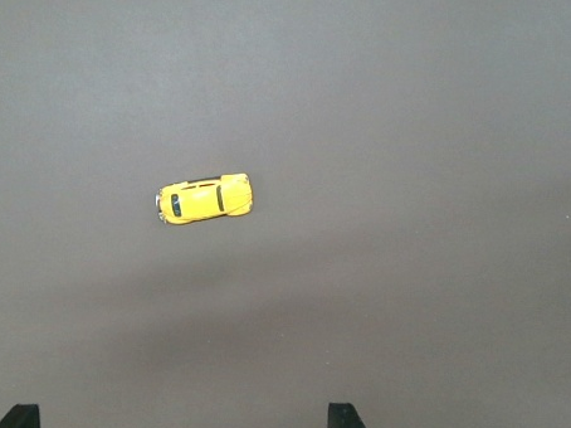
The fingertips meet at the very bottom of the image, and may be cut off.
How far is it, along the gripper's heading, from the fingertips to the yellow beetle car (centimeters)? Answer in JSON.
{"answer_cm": 39.1}
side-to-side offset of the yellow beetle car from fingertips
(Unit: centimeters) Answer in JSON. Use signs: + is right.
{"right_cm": 2.0}
